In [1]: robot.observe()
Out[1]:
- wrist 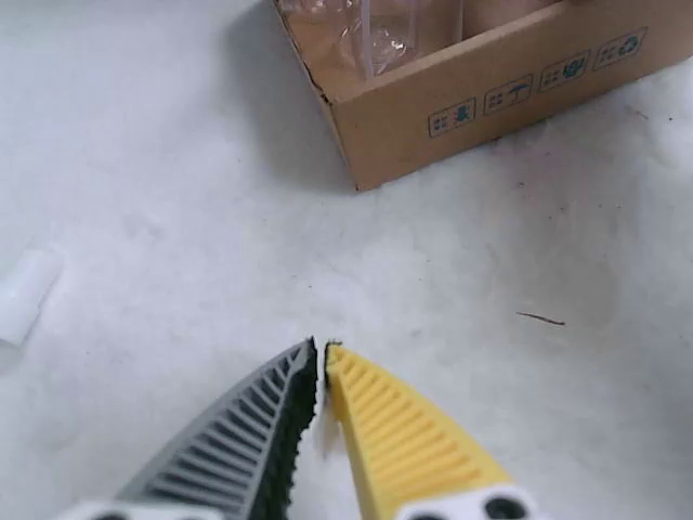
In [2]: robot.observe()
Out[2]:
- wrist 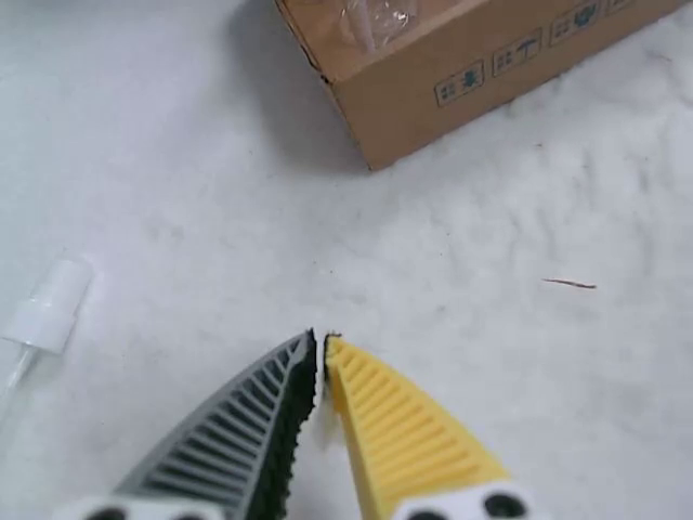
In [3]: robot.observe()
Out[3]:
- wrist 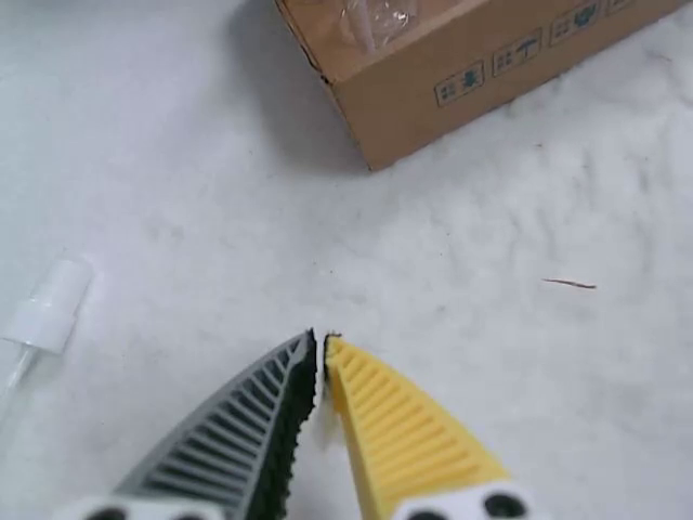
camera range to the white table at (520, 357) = 15.0 centimeters.
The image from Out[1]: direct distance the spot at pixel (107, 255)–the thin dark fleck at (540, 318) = 17.2 centimeters.
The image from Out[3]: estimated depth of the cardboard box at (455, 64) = 15.7 centimeters.
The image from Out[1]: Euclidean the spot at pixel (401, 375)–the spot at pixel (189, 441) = 8.2 centimeters.
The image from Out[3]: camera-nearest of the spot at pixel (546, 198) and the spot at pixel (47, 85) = The spot at pixel (546, 198).
